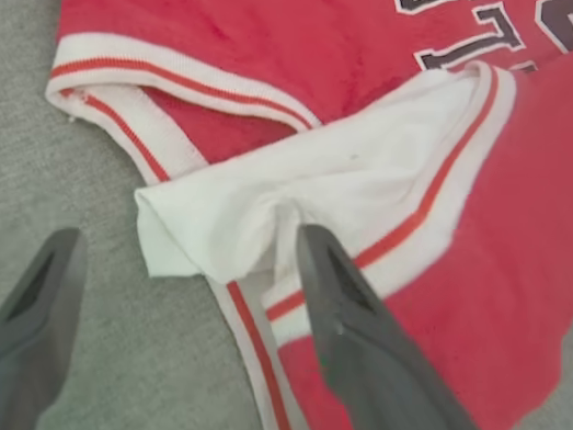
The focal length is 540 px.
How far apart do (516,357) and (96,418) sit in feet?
0.443

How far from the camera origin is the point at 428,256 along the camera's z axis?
18.3 cm

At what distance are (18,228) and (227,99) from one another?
83 millimetres

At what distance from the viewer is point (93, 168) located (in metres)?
0.172

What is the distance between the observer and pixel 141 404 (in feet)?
0.495

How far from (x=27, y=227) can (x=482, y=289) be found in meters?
0.148

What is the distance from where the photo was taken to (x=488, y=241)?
19.6 cm

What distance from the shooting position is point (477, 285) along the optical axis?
18.8 centimetres

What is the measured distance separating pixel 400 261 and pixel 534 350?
0.058 metres

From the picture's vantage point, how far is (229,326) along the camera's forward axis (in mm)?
168

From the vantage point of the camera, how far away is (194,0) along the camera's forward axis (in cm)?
20.4

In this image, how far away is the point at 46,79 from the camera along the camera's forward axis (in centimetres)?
17.9

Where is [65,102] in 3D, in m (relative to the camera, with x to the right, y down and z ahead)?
(-0.076, -0.039, 0.174)

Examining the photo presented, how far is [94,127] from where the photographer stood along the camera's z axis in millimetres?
178

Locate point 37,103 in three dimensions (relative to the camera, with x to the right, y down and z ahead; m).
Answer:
(-0.086, -0.039, 0.174)

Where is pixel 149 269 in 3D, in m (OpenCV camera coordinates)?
(-0.043, 0.017, 0.164)
